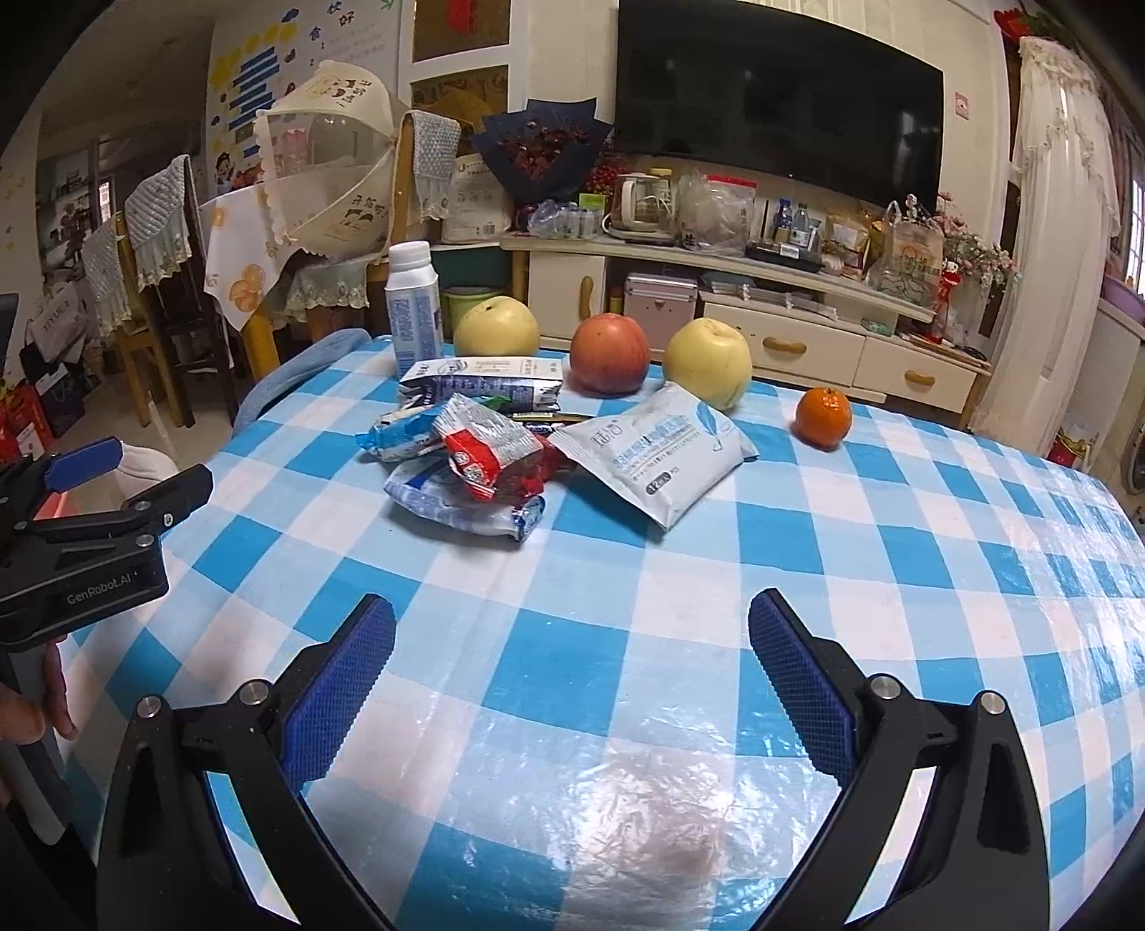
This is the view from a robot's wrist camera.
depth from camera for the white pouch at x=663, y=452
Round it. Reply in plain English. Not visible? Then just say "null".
It's roughly 27cm from the lens.

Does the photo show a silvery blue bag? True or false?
True.

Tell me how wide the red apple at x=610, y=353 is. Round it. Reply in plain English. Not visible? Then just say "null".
About 7cm.

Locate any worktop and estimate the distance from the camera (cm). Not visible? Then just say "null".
x=645, y=609, 21cm

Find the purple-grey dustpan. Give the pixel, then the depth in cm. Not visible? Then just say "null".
null

